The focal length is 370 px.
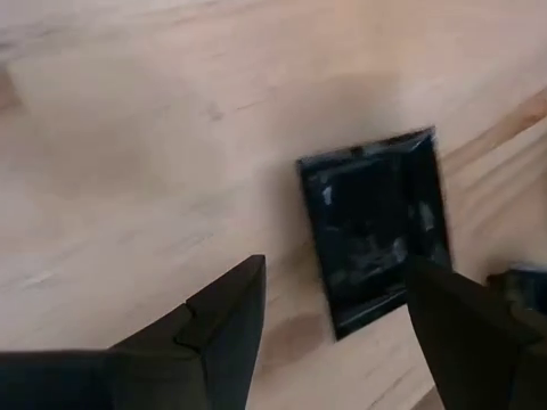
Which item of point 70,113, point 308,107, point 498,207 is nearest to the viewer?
point 70,113

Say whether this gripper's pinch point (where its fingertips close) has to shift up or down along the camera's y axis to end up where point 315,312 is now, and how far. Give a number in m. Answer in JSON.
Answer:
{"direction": "down", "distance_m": 0.021}

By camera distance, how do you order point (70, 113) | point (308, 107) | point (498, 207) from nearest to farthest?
point (70, 113), point (308, 107), point (498, 207)

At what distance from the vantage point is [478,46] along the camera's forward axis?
0.169 m

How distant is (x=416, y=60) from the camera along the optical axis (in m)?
0.152

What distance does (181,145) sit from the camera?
0.113 metres

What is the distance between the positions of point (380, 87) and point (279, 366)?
11.3 cm

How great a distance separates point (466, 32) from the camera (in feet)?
0.542

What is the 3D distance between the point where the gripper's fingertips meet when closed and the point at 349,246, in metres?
0.020

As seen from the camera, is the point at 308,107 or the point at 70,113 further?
the point at 308,107

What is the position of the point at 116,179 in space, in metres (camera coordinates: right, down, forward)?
(-0.043, -0.007, 0.106)

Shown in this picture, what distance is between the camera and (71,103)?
10.1cm

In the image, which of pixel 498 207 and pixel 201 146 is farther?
pixel 498 207

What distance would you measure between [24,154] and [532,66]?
0.233 metres

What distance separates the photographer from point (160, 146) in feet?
0.364

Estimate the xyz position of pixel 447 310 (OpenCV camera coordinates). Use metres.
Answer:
(0.038, 0.023, 0.076)

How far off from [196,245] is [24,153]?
0.050 m

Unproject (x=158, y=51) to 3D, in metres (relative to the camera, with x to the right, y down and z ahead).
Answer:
(-0.033, -0.044, 0.110)

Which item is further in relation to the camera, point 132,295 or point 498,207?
point 498,207

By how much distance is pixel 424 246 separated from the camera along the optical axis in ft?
0.458

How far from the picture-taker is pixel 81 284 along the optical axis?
0.104 metres

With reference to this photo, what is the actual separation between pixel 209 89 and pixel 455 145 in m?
0.116

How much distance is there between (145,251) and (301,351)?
66 mm

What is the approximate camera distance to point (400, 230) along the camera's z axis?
13.6 centimetres

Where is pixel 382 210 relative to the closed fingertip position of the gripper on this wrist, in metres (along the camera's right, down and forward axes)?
(0.020, -0.017, 0.024)

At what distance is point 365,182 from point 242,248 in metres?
0.048

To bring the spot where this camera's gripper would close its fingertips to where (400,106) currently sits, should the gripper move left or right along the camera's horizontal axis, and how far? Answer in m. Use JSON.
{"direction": "right", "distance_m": 0.033}
